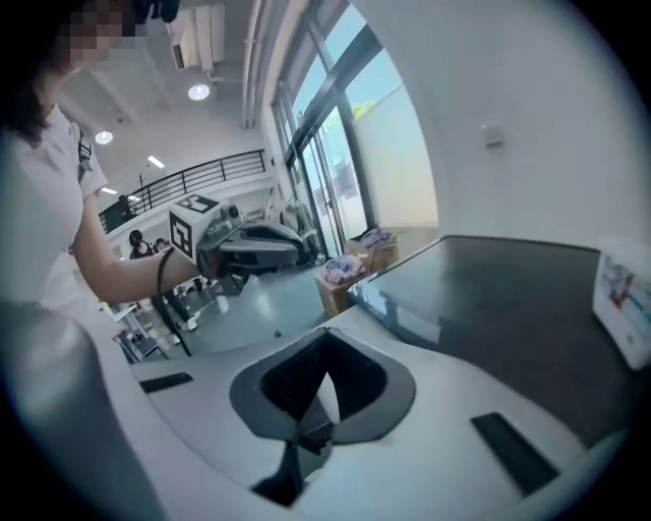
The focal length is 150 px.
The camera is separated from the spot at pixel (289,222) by 2.94 meters.
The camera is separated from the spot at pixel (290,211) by 2.90 meters.
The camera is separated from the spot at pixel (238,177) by 3.89 meters.
